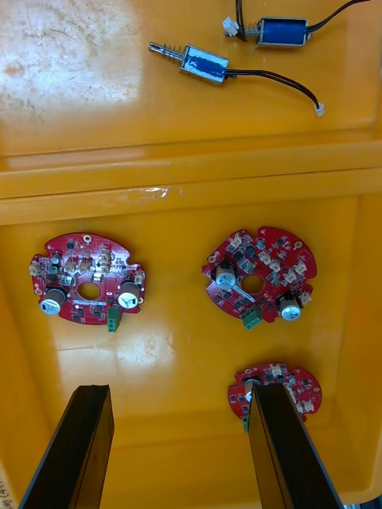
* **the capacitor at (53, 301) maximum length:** 22mm
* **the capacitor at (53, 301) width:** 14mm
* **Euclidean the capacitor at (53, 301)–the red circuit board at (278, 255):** 181mm
